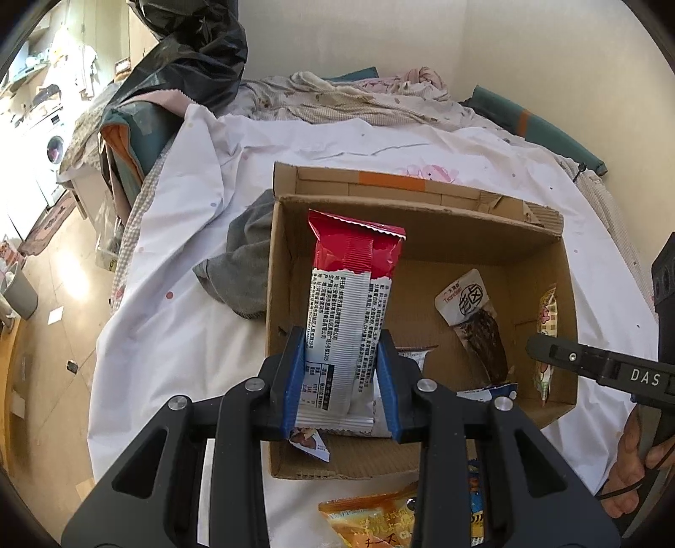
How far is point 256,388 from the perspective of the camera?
0.075m

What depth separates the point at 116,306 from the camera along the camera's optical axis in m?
0.264

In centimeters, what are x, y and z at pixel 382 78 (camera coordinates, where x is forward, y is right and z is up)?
(123.6, 26.2, 115.5)

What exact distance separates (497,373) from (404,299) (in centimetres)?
14.1

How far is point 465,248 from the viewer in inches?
9.52

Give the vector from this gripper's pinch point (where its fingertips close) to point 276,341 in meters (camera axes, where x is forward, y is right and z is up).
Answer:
(0.025, -0.039, -0.009)

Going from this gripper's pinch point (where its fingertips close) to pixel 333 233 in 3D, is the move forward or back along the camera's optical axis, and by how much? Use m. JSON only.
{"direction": "back", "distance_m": 0.019}

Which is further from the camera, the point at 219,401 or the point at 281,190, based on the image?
the point at 281,190

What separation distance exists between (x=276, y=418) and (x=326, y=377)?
4.3cm

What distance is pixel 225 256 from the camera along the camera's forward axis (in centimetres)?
29.1

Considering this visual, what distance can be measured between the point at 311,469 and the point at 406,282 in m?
0.199

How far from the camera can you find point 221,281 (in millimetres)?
260

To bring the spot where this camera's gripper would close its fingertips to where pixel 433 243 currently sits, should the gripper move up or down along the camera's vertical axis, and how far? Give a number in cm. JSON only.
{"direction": "up", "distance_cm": 6.0}

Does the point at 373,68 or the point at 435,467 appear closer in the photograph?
the point at 435,467

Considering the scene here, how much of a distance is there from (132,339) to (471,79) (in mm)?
1969

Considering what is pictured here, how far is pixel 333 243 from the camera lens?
11.0 centimetres

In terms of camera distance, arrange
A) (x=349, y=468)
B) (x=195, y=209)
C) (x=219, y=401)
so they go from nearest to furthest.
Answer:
(x=219, y=401) < (x=349, y=468) < (x=195, y=209)

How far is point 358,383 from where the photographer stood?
0.356 feet

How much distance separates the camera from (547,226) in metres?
0.222

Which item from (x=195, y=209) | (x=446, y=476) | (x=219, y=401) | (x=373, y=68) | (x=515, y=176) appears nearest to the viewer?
(x=446, y=476)

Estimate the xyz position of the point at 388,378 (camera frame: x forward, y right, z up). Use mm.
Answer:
(84, 17, -38)

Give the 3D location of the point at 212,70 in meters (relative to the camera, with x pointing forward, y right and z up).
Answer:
(0.498, -0.353, 0.558)

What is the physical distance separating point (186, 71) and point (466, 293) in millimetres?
723

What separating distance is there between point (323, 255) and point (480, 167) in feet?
2.099

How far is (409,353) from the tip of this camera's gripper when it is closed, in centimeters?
8.6

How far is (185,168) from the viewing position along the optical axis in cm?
36.5
